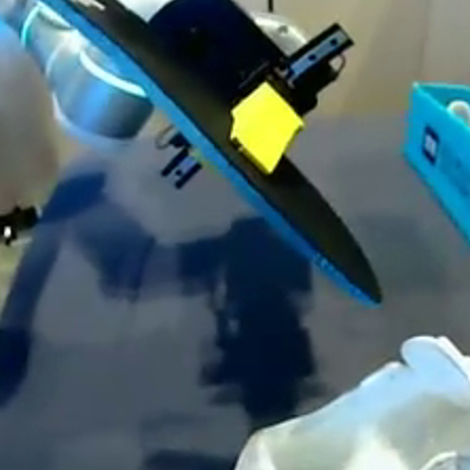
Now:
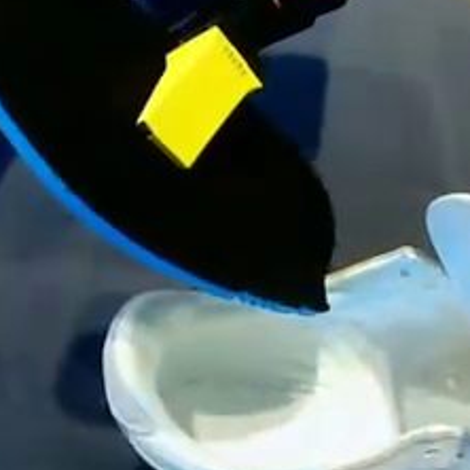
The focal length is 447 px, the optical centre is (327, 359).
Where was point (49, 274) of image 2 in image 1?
[111, 442]
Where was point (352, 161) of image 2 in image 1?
[309, 304]
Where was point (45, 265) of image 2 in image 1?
[104, 436]
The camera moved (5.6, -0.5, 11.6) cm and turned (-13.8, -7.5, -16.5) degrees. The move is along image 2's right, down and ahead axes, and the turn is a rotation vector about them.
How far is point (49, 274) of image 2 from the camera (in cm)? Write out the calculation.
In image 1: (111, 442)
Lens distortion: too large to triangulate
Estimated depth ~ 27.9 cm
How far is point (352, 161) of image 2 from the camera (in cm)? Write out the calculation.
In image 1: (309, 304)
Lens distortion: too large to triangulate
Estimated depth ~ 34.0 cm
